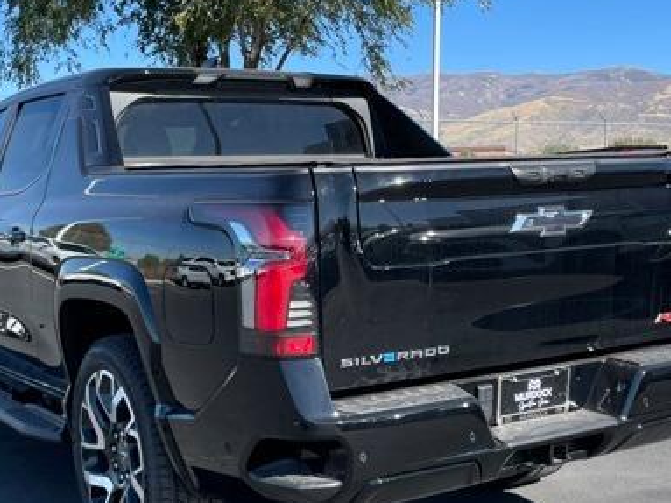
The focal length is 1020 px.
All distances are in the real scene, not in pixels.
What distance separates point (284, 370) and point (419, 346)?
1.77ft

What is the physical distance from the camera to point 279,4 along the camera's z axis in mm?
13642

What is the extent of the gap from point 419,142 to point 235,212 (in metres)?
2.79

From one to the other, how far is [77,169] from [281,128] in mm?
1241

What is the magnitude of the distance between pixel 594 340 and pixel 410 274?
0.97 meters

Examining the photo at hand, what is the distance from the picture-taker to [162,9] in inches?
580

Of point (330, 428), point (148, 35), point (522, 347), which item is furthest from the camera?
point (148, 35)

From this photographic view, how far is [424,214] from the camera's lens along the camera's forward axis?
3.45 m

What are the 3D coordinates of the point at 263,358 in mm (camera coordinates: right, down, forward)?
(-226, 336, 3204)

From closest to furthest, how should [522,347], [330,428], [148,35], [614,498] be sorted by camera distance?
[330,428]
[522,347]
[614,498]
[148,35]

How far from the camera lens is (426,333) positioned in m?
3.49

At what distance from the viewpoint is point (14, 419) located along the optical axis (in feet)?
15.8

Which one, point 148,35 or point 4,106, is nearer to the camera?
point 4,106

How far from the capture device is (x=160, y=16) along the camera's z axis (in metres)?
14.8

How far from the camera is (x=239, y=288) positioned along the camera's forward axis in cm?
323

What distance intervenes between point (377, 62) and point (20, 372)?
1097cm

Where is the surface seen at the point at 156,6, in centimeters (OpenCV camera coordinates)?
(-254, -348, 1480)

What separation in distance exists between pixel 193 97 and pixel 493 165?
2066mm

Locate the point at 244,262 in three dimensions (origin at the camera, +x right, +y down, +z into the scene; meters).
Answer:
(-0.29, 0.03, 3.22)

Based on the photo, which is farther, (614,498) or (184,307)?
(614,498)

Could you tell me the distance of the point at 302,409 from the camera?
10.4ft

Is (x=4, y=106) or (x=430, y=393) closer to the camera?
(x=430, y=393)

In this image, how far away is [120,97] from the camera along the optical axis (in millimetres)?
4866
